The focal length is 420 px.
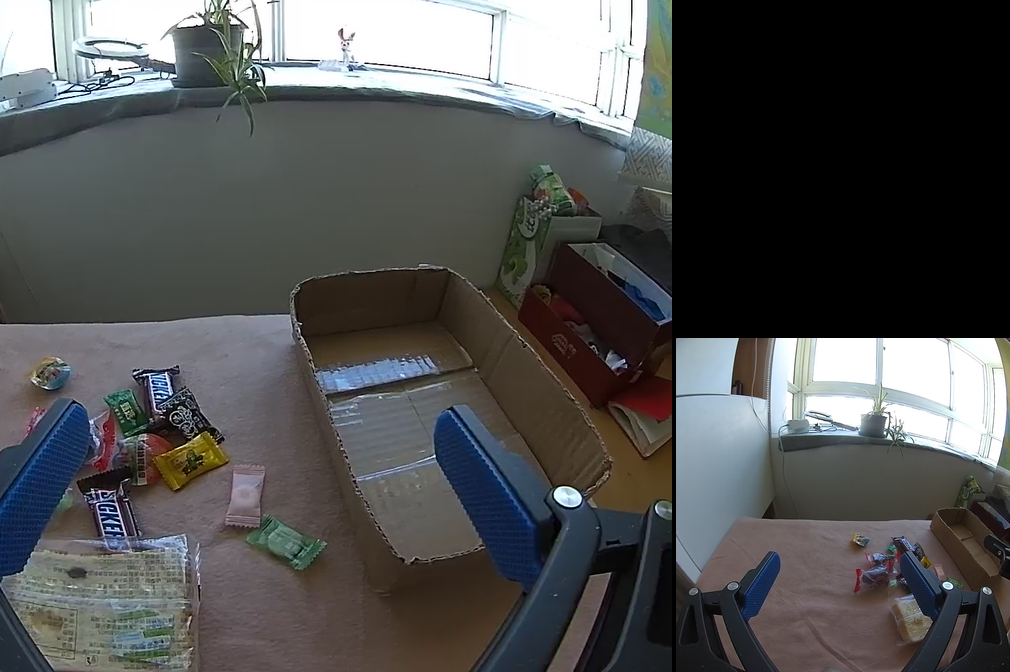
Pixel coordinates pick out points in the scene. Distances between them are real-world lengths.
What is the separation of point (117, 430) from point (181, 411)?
61 millimetres

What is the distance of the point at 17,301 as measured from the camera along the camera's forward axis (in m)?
0.741

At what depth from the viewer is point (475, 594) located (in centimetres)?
22.3

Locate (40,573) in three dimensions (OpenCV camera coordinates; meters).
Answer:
(-0.154, 0.142, 0.165)

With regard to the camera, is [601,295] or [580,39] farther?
[580,39]

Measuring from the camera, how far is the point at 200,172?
67.8cm

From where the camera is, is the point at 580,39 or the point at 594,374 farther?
the point at 580,39

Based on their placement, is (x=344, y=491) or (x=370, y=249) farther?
(x=370, y=249)

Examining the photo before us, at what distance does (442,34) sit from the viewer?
4.094ft

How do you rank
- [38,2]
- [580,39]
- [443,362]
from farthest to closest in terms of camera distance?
[580,39] > [38,2] > [443,362]

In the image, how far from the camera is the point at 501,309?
0.939 meters

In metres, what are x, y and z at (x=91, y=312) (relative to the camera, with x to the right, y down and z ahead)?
(-0.522, -0.042, 0.795)

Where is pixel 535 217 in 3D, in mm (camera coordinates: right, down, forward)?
(445, -240, 818)

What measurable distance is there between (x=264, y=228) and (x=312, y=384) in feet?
1.780

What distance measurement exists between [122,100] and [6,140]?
0.827ft

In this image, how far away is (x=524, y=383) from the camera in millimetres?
319

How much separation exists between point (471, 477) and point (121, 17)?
5.181 feet

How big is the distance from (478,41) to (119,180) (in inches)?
57.10

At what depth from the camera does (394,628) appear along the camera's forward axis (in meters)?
0.205

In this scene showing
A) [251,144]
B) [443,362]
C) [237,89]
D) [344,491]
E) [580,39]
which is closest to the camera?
[344,491]

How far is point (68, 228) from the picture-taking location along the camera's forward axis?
2.203 ft

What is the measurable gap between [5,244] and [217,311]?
488 millimetres

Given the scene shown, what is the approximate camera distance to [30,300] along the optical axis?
0.745 metres
